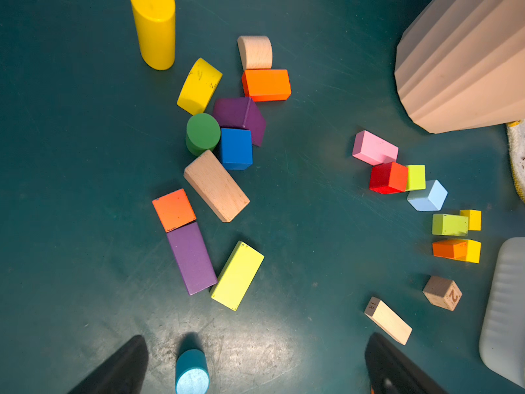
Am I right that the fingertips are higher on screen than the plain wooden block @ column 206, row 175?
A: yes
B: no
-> B
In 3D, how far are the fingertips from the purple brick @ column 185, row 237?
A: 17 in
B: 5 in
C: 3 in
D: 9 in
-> B
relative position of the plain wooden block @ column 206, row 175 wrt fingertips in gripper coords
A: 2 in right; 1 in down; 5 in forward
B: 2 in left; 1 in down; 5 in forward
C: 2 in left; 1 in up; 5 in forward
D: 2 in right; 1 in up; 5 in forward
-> C
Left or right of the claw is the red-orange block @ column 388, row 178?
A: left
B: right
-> B
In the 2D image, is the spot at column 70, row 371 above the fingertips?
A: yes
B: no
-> B
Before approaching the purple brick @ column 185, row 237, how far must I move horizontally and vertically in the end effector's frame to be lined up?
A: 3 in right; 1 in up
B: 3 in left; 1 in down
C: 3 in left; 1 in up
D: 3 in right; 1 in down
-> B
